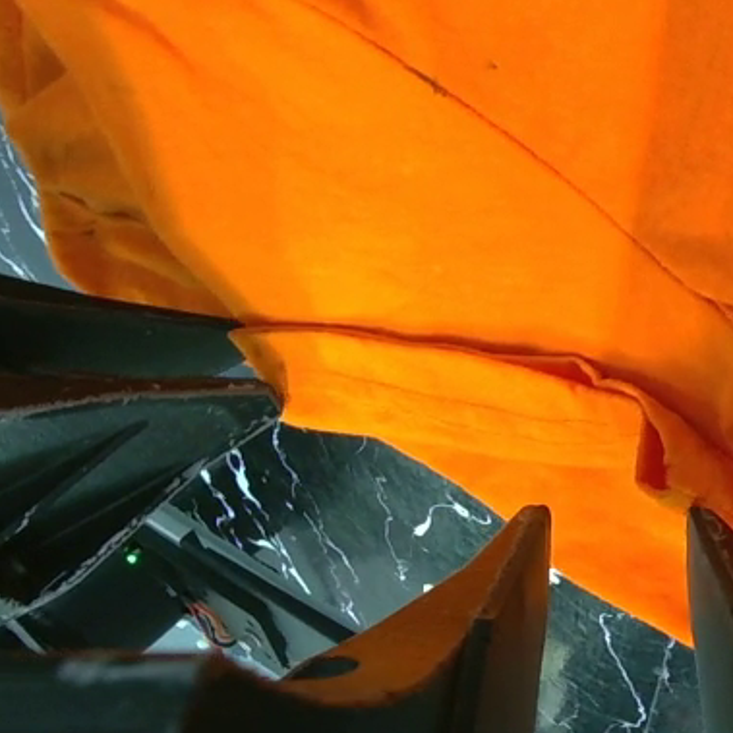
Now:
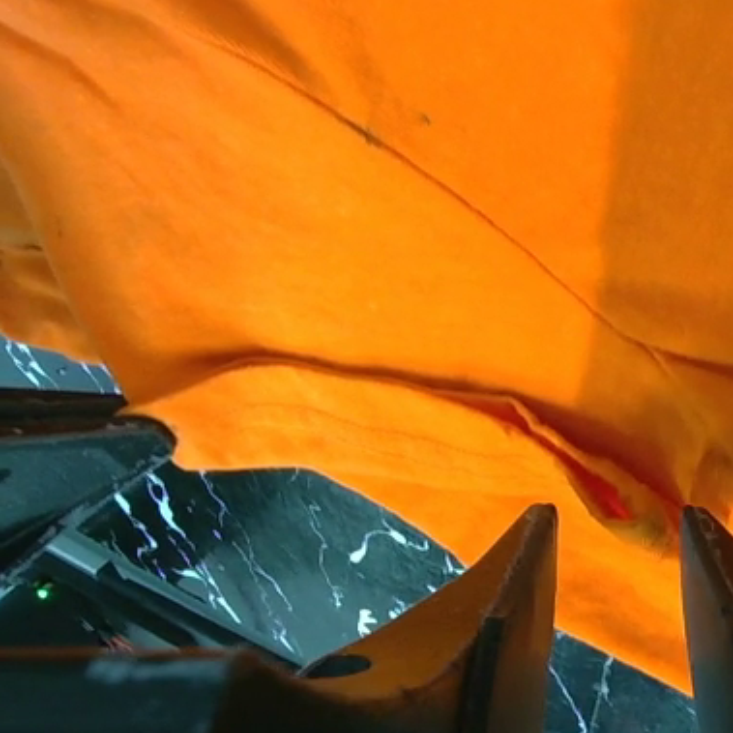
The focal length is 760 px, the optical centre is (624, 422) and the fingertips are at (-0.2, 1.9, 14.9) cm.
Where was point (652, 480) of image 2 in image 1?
[724, 449]
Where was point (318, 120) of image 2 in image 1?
[386, 71]
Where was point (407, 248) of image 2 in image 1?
[472, 204]
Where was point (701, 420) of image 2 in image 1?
out of view
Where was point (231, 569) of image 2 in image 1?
[302, 540]
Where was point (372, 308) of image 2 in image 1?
[436, 270]
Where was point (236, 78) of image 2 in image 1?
[307, 30]
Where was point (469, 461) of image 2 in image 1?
[531, 428]
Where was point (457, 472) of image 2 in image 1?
[520, 441]
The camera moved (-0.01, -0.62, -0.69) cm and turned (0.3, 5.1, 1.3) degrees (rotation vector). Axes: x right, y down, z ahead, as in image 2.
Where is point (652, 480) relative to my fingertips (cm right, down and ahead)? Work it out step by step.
Match in image 1: (724, 449)
Lens distortion: small
With the camera's turn undone = (724, 449) rotated by (-0.3, -5.1, -1.3) degrees = (656, 451)
Shift in y = 451 - 480 = -29 px
Pixels from centre = 451 - 422 = 29 px
Depth = (focal length * move down - pixels from centre * move ahead) / shift = (760 * (-0.62) - 29 * (-0.69)) / (-29) = (-471.2 - (-20.01)) / (-29) = -451.19 / (-29) = 15.6 cm
Right of the camera = (x - centre x) * depth / focal length = (652 - 624) * 15.6 / 760 = 0.6 cm
Down from the camera = (y - centre y) * depth / focal length = (480 - 422) * 15.6 / 760 = 1.2 cm
Offset = (right, down, depth) - fingertips = (0.6, 1.2, 15.6) - (-0.2, 1.9, 14.9) = (0.8, -0.7, 0.7) cm
Between the fingers? maybe
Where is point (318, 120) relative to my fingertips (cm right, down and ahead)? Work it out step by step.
Match in image 1: (386, 71)
Lens distortion: small
With the camera's turn undone = (386, 71) rotated by (-0.3, -5.1, -1.3) degrees = (302, 71)
Shift in y = 71 - 120 = -49 px
Pixels from centre = 71 - 422 = -351 px
Depth = (focal length * move down - pixels from centre * move ahead) / shift = (760 * (-0.62) - (-351) * (-0.69)) / (-49) = (-471.2 - 242.19) / (-49) = -713.39 / (-49) = 14.6 cm
Right of the camera ≈ -6.0 cm
Down from the camera ≈ -5.9 cm
Offset = (right, down, depth) - fingertips = (-6.0, -5.9, 14.6) - (-0.2, 1.9, 14.9) = (-5.8, -7.8, -0.3) cm
Between the fingers? no
